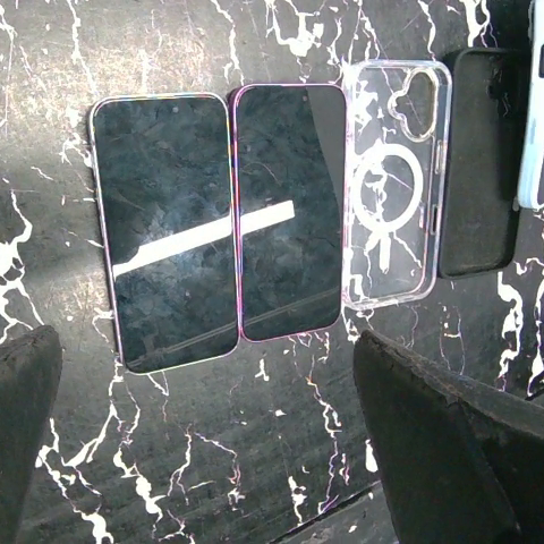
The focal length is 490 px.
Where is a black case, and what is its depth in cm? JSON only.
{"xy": [491, 70], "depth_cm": 32.0}
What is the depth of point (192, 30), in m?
0.247
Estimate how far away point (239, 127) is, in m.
0.259
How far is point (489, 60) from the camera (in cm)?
31.8
